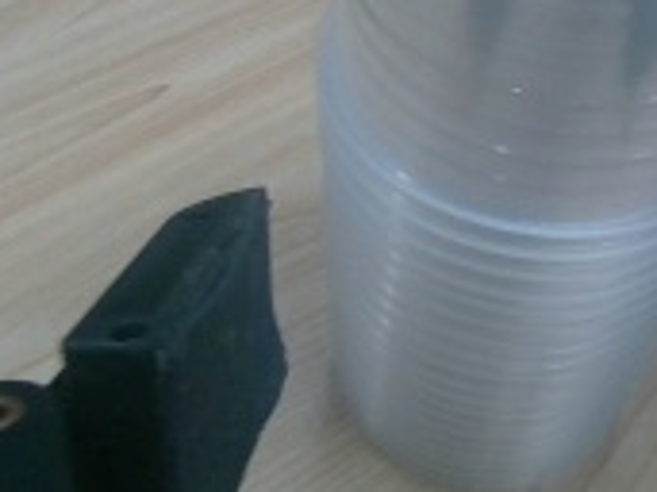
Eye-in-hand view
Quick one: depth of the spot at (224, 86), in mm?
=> Roughly 269mm from the viewpoint.
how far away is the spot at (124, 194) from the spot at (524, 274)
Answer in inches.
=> approx 6.0in
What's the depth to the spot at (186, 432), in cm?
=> It's roughly 7.7cm from the lens.
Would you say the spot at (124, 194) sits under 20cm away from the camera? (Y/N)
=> N
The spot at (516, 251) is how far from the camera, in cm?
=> It's 11.6cm away.
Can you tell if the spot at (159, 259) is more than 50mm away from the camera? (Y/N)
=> Y
